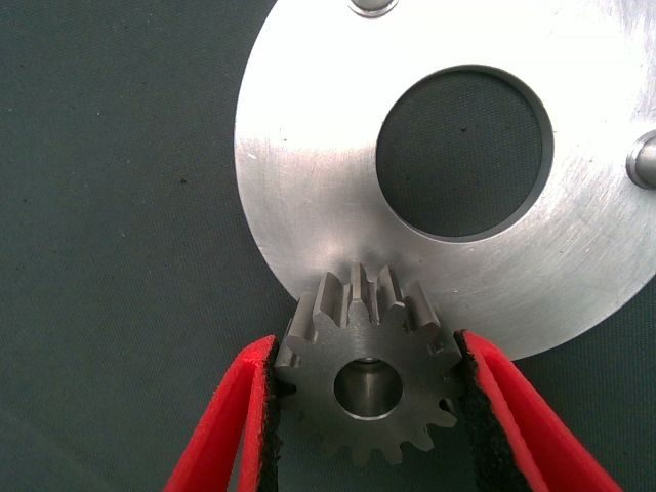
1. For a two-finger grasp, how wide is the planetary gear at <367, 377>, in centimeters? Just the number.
3.8
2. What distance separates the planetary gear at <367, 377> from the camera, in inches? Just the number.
3.7
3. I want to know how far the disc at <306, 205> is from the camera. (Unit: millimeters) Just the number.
122
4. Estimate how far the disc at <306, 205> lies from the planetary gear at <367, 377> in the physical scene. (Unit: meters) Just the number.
0.055
